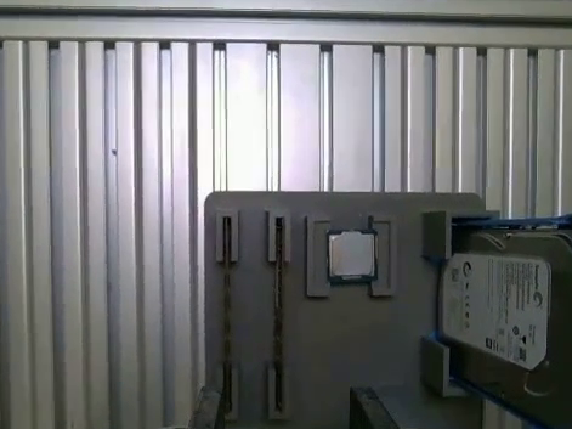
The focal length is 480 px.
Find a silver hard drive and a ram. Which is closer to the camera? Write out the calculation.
Silver hard drive: pixel (514, 320), depth ≈ 26.2 cm
Ram: pixel (277, 320), depth ≈ 34.6 cm
Depths: 26.2 < 34.6
Closer to the camera: silver hard drive
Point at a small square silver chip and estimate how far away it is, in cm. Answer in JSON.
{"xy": [350, 254], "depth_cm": 33.8}
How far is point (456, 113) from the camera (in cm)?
35.9
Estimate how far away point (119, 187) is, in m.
0.348
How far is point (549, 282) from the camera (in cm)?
23.5
